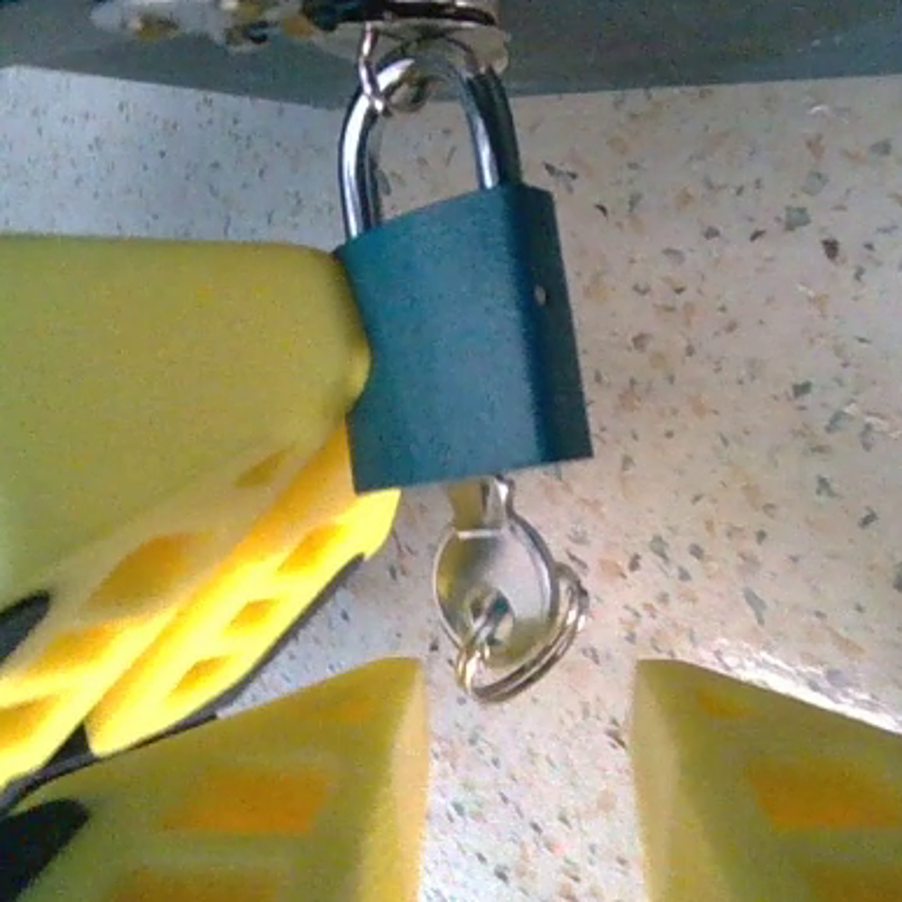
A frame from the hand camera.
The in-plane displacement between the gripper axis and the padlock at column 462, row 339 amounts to 0.01 m to the left and 0.04 m up.
